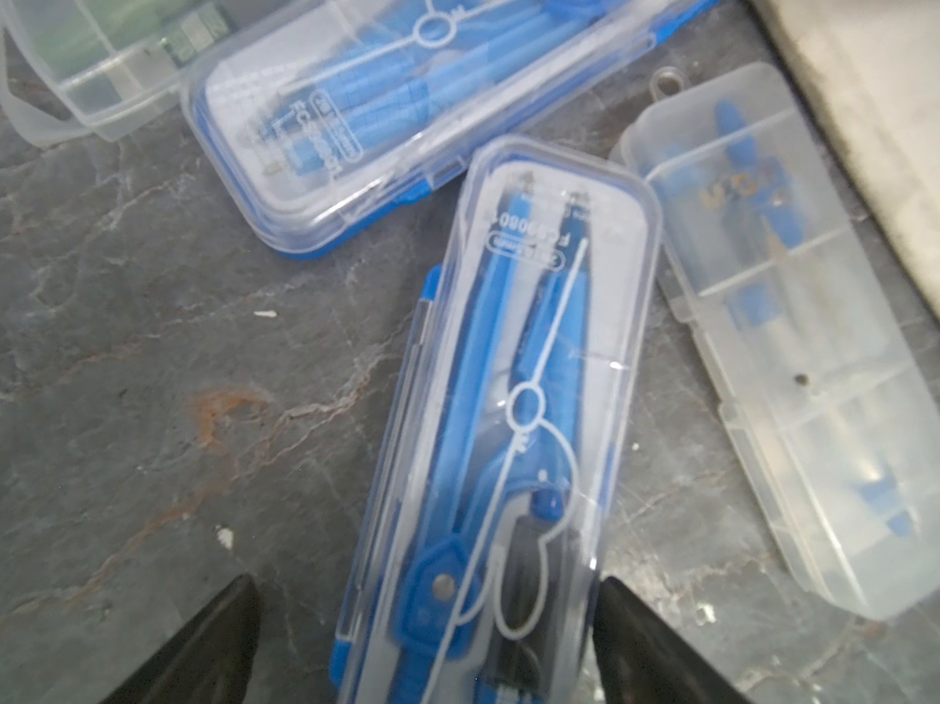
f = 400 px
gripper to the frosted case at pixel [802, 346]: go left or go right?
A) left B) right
B)
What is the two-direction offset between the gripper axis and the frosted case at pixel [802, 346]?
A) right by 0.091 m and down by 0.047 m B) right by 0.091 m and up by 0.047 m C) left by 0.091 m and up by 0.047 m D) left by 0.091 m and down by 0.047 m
B)
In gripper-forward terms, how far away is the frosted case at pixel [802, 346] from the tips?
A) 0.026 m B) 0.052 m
A)
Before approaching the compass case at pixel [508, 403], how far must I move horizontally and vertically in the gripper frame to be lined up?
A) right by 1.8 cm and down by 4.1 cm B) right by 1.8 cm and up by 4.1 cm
B)
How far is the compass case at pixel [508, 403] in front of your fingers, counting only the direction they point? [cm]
1.2 cm
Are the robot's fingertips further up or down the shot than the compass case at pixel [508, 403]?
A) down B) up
A)
